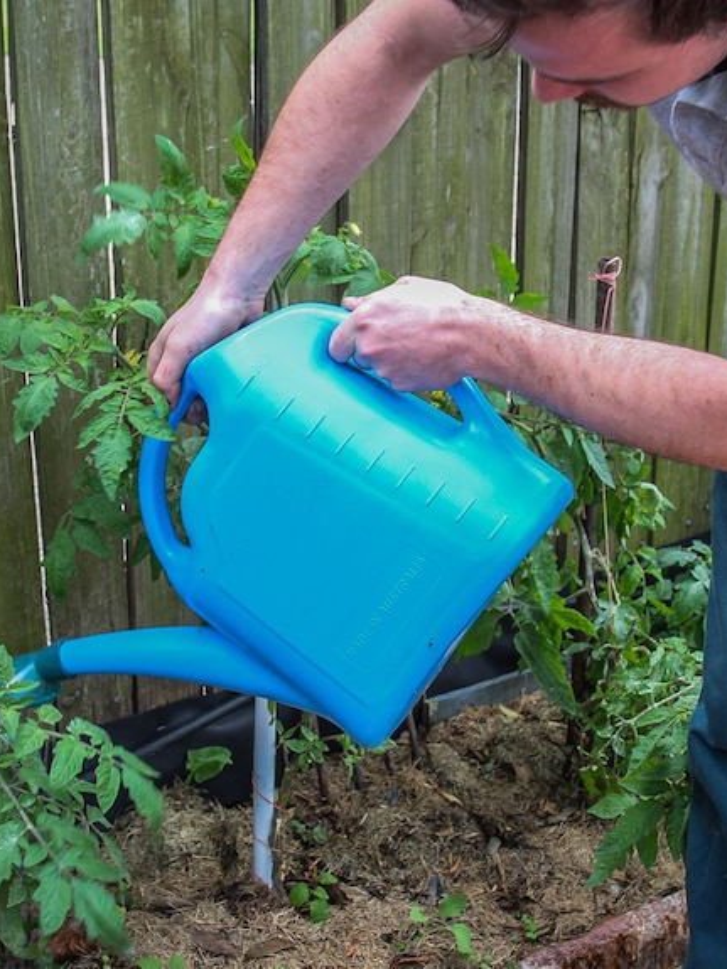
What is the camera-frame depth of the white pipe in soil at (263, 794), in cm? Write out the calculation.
Opposite edges: (265, 698), (263, 886)
Real size across the view ≈ 32.1 cm
Size in pixels = √((265 − 263)² + (886 − 698)²) = 188 px
Focal length ≈ 1290 px
Depth = focal length × real size / size in pixels = 1290 × 32.1 / 188 = 220.3 cm
